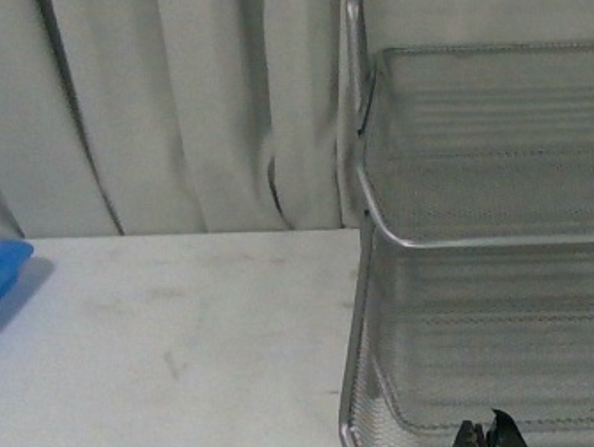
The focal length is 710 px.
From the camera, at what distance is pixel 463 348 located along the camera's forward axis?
1.772ft

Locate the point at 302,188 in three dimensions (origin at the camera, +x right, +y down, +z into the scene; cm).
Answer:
(0.7, -3.4, 71.5)

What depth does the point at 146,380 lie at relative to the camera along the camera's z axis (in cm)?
55.9

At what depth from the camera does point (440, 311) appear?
0.59 meters

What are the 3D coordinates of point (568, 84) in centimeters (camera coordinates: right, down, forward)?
(26.2, -13.5, 66.4)

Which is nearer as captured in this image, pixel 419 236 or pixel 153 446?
pixel 419 236

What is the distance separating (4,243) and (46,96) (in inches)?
6.26

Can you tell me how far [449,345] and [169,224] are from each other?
0.35 metres

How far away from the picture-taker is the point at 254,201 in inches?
28.92

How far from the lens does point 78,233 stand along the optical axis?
2.589ft

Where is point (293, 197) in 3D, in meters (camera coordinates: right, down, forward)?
(-0.002, -0.025, 0.722)

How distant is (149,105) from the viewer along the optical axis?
70.7cm

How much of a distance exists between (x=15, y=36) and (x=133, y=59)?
0.10 m

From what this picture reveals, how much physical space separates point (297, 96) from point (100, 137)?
0.20m

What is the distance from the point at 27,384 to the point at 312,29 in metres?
0.37

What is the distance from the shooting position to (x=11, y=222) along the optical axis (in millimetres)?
803

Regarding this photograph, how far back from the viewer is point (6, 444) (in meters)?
0.51

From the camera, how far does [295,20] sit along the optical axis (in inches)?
24.52

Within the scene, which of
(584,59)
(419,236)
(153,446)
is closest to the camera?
(419,236)

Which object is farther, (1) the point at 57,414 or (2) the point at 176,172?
(2) the point at 176,172

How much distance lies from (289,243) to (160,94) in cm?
18.8

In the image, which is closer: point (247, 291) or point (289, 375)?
point (289, 375)

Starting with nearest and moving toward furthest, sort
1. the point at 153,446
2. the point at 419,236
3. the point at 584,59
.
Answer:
the point at 419,236 → the point at 153,446 → the point at 584,59
